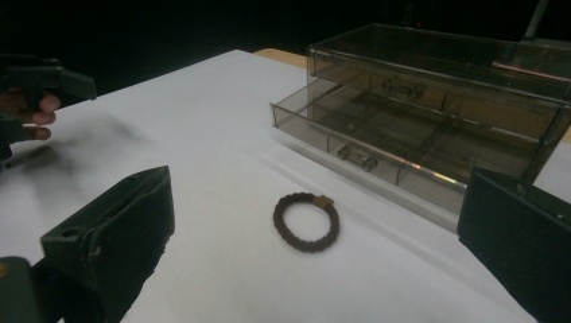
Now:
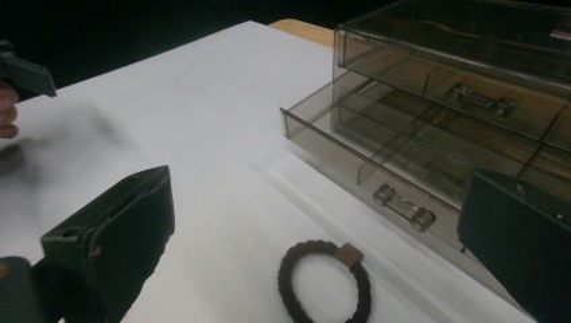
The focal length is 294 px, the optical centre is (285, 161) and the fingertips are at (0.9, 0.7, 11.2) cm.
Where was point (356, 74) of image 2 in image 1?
[324, 80]
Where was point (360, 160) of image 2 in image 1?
[328, 132]
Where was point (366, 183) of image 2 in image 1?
[333, 150]
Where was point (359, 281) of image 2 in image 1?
[330, 215]
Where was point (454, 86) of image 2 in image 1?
[386, 81]
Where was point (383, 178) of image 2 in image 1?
[343, 141]
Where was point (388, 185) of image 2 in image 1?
[348, 146]
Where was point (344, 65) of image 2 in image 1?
[315, 74]
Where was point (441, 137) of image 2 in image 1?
[384, 120]
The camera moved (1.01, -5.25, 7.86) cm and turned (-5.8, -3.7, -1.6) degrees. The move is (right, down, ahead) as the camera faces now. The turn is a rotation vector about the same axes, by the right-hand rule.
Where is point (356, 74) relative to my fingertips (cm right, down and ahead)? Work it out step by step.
Same point in image 1: (324, 80)
Lens distortion: small
With the camera's turn undone = (324, 80) rotated by (5.8, 3.7, 1.6) degrees = (348, 47)
Parallax in y = 47 - 74 = -27 px
Pixels from centre = 47 - 161 = -114 px
Depth = (focal length * move down - pixels from centre * move ahead) / parallax = (294 * (-5.25) - (-114) * 7.86) / (-27) = (-1543.5 - (-896.04)) / (-27) = -647.46 / (-27) = 24.0 cm
Right of the camera = (x - centre x) * depth / focal length = (356 - 285) * 24.0 / 294 = 5.8 cm
Down from the camera = (y - centre y) * depth / focal length = (74 - 161) * 24.0 / 294 = -7.1 cm
Offset = (right, down, depth) - fingertips = (5.8, -7.1, 24.0) - (0.9, 0.7, 11.2) = (4.9, -7.8, 12.8) cm
Between the fingers? no
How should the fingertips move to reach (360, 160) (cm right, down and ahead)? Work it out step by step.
Same point in image 1: (328, 132)
Lens distortion: small
With the camera's turn undone = (328, 132) rotated by (5.8, 3.7, 1.6) degrees = (350, 103)
Parallax in y = 103 - 160 = -57 px
Pixels from centre = 103 - 161 = -58 px
Depth = (focal length * move down - pixels from centre * move ahead) / parallax = (294 * (-5.25) - (-58) * 7.86) / (-57) = (-1543.5 - (-455.88)) / (-57) = -1087.62 / (-57) = 19.1 cm
Right of the camera = (x - centre x) * depth / focal length = (360 - 285) * 19.1 / 294 = 4.9 cm
Down from the camera = (y - centre y) * depth / focal length = (160 - 161) * 19.1 / 294 = -0.1 cm
Offset = (right, down, depth) - fingertips = (4.9, -0.1, 19.1) - (0.9, 0.7, 11.2) = (4.0, -0.8, 7.9) cm
Between the fingers? no
